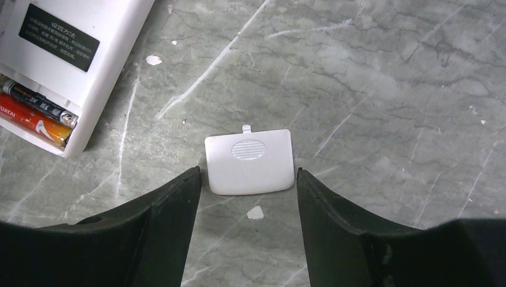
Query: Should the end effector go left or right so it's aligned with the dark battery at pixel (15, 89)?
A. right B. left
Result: B
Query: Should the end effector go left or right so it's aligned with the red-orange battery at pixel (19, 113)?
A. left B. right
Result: A
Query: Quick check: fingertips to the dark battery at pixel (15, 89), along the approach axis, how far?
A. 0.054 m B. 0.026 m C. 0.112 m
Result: B
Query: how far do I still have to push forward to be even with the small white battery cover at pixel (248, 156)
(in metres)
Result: 0.009 m
